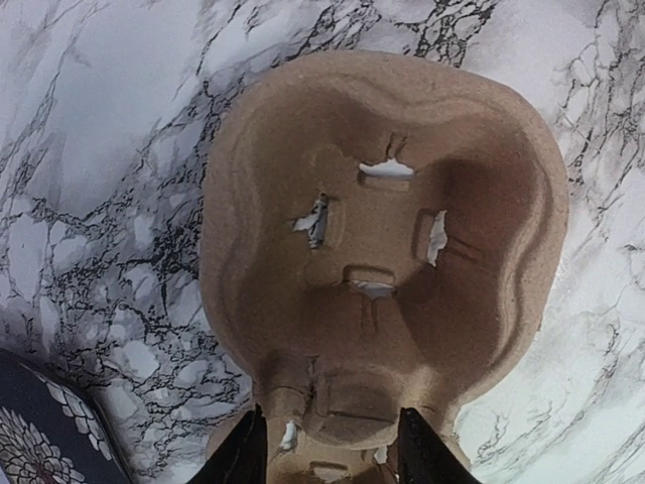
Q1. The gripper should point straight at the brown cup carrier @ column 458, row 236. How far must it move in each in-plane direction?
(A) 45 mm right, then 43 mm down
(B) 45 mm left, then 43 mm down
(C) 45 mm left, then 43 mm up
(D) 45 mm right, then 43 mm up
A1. D

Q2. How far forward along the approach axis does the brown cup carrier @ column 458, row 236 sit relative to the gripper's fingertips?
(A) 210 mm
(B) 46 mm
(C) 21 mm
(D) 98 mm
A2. B

